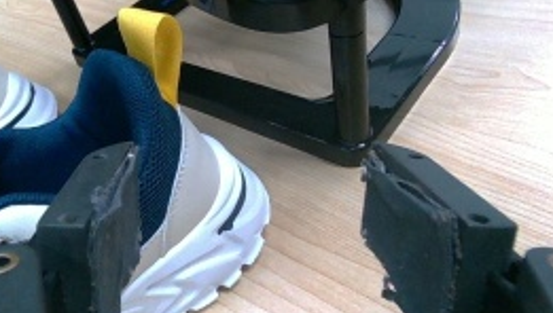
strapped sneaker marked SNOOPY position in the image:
Strapped sneaker marked SNOOPY not found
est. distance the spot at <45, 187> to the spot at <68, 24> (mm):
214
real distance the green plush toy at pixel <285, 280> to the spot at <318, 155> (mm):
Can't see any green plush toy
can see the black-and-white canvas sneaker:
No
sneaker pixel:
<159, 146>
